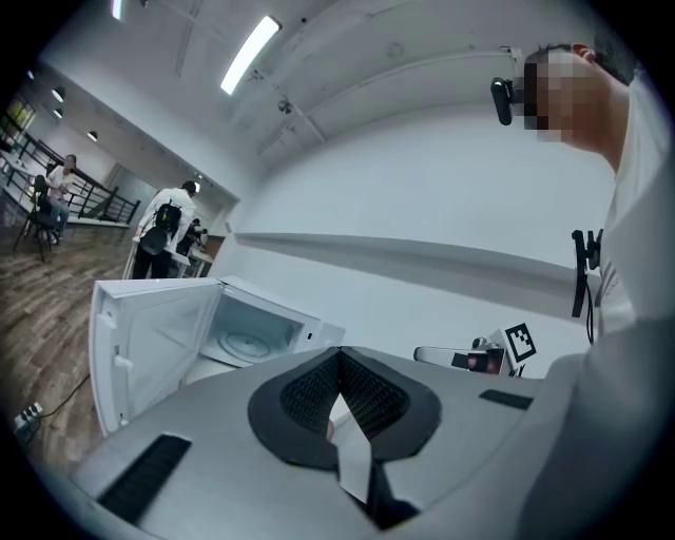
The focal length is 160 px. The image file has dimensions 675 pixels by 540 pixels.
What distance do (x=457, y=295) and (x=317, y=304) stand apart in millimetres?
810

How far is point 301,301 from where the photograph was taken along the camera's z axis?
3.797 ft

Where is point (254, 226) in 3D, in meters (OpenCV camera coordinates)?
(-1.139, -0.573, 1.981)

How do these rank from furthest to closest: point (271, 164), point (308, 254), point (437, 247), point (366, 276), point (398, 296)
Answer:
point (271, 164), point (308, 254), point (366, 276), point (398, 296), point (437, 247)

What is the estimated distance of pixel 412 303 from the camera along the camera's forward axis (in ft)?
2.363

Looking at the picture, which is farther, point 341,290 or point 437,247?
point 341,290

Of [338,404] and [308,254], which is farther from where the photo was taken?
[308,254]

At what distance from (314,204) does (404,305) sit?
1066mm

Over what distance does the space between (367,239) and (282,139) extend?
257.8 cm

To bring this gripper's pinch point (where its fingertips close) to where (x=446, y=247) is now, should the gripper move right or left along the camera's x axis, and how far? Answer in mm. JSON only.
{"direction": "right", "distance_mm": 461}

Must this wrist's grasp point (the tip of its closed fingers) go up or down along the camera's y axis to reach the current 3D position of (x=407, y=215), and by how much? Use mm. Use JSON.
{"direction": "up", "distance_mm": 325}

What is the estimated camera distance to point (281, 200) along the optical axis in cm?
179.2

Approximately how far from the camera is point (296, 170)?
1.997 m

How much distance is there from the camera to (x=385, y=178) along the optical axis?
96.1 cm

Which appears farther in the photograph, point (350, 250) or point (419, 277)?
point (350, 250)

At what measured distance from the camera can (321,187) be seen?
1.375 meters

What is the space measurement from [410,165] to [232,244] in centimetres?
304.8

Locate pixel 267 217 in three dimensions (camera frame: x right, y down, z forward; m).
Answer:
(-0.880, -0.626, 1.823)

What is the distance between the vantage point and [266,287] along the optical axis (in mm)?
1509

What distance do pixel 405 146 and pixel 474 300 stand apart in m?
1.160

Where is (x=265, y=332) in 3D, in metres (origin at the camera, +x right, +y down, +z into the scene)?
(-0.330, 0.291, 0.652)

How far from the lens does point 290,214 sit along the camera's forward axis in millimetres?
1480

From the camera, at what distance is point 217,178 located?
224.3cm

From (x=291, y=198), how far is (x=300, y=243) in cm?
58.0

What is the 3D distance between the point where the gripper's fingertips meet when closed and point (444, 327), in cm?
69.4

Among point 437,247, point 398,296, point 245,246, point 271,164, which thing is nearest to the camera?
point 437,247

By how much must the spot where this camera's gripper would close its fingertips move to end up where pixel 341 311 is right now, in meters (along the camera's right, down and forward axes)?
(0.007, 0.206, 0.820)
